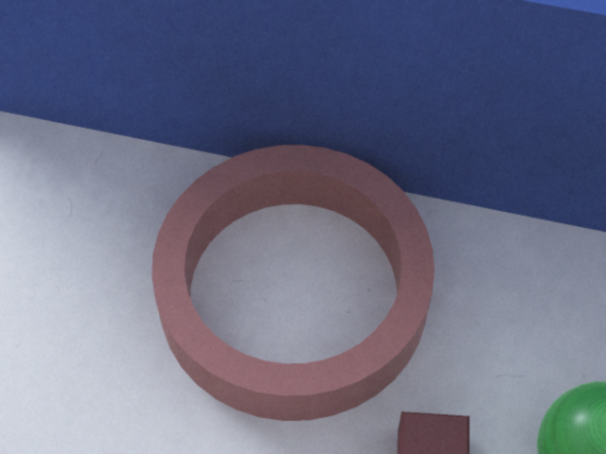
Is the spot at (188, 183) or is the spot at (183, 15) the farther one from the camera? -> the spot at (188, 183)
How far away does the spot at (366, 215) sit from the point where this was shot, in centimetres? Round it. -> approx. 44 cm
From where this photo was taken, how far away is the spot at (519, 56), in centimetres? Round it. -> approx. 37 cm
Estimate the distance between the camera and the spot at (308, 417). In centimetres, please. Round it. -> approx. 41 cm
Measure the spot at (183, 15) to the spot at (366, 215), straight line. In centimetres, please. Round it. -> approx. 10 cm
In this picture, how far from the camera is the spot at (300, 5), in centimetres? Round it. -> approx. 38 cm
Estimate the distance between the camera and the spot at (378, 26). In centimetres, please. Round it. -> approx. 38 cm
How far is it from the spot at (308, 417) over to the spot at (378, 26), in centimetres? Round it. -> approx. 14 cm
